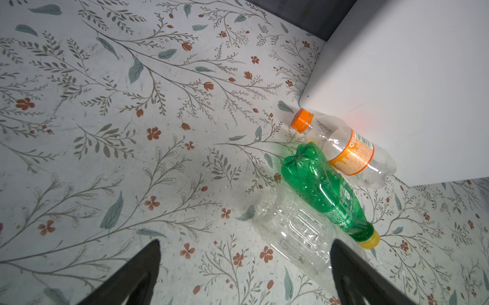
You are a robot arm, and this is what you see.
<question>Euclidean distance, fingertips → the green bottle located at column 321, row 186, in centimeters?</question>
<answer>15.0</answer>
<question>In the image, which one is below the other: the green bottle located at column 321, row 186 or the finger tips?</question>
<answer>the finger tips</answer>
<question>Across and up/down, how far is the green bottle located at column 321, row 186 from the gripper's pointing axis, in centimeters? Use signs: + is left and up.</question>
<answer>-9.6, -4.2</answer>
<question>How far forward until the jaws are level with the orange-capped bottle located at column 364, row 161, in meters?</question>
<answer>0.143</answer>
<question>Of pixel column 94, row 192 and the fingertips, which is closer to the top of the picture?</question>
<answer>pixel column 94, row 192</answer>
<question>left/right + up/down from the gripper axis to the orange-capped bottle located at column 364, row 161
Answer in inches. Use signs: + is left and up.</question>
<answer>-6.6, -1.1</answer>
